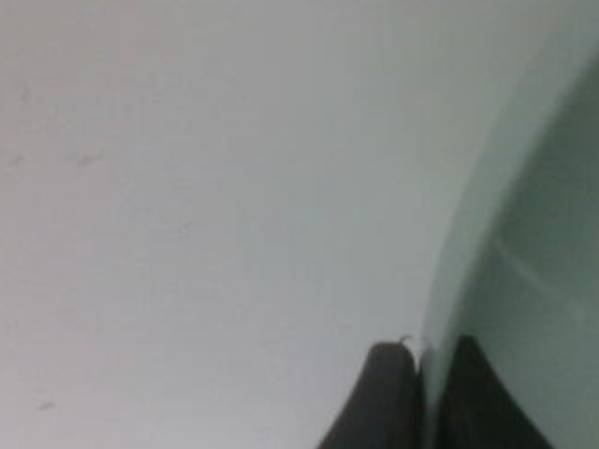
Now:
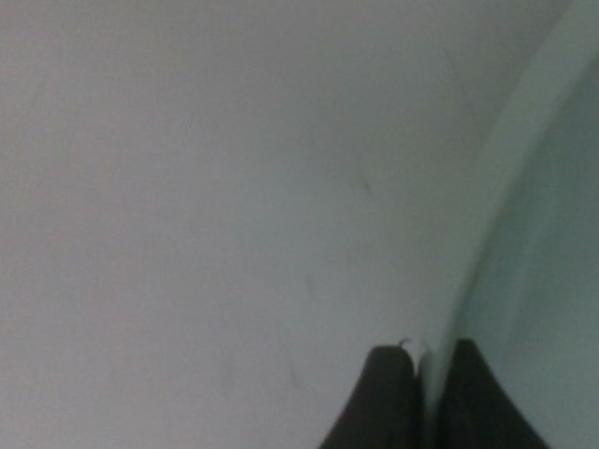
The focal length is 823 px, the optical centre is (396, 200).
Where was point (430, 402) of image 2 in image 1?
on the gripper
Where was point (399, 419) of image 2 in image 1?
on the gripper
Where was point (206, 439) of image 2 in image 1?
out of view
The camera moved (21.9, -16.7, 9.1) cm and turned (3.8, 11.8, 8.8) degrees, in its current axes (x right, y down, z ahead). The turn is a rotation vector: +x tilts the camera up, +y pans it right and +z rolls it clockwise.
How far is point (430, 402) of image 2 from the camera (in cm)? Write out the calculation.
Match in image 1: it moves with the camera, so can't triangulate
Estimated depth ≈ 11.0 cm
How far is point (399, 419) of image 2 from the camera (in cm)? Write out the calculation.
Match in image 1: it moves with the camera, so can't triangulate
Estimated depth ≈ 9.4 cm
